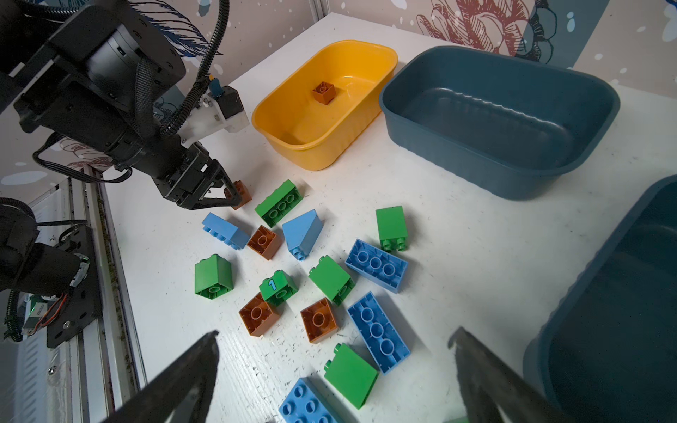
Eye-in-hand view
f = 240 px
Is it untrue that the green brick at (212, 269) is not left of the green lego at (351, 375)?
Yes
Starting a slow upward pan at the bottom of the picture, which would a viewer see before the other: the green brick at (212, 269) or the green lego at (351, 375)?
The green lego
For a person facing the camera, which one is on their left, the green lego at (351, 375) or the green brick at (212, 269)?
The green lego
A scanner reads this picture one horizontal line at a time, beginning with the bottom line. Which of the green brick at (212, 269) or the green lego at (351, 375) does it reach first?
The green lego
